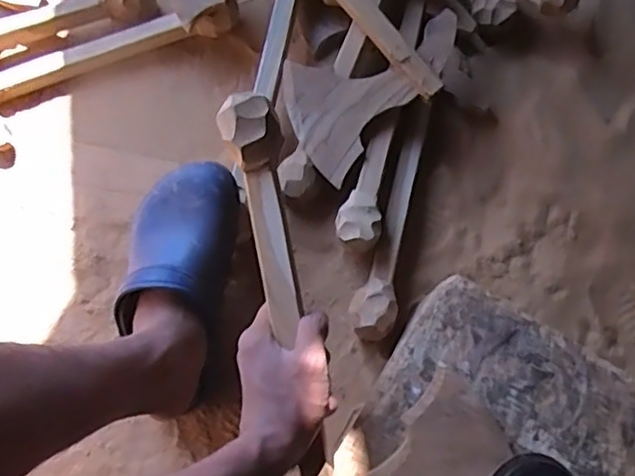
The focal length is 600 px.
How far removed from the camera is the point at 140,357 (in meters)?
0.528

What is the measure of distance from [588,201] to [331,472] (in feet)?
1.524

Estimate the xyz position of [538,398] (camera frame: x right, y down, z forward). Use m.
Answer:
(0.195, 0.141, 0.519)

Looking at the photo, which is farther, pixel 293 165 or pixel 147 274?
pixel 293 165

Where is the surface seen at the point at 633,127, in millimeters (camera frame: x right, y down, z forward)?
(411, -143, 749)

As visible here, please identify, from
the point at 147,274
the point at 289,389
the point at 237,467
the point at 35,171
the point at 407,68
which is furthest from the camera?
the point at 35,171

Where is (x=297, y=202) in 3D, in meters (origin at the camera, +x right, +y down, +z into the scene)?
(-0.023, -0.043, 0.720)

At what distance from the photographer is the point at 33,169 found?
0.761 meters

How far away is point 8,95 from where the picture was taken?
760mm

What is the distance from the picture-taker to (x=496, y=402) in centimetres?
51.8

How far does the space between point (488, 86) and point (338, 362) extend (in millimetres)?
399

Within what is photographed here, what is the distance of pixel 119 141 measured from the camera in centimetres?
74.6

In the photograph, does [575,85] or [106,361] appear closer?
[106,361]

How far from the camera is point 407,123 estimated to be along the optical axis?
0.716 m

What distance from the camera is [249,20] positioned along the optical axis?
80.3cm

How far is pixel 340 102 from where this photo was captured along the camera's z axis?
2.271ft

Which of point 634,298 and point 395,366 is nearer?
point 395,366

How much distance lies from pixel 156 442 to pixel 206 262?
0.224 m

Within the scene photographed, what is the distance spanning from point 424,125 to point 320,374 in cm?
38.6

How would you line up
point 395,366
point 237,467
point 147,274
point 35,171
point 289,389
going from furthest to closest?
point 35,171, point 147,274, point 395,366, point 289,389, point 237,467

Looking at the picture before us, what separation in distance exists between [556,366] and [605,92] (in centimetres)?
42.0

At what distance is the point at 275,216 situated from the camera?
1.597ft

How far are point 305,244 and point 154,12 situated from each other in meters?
0.363
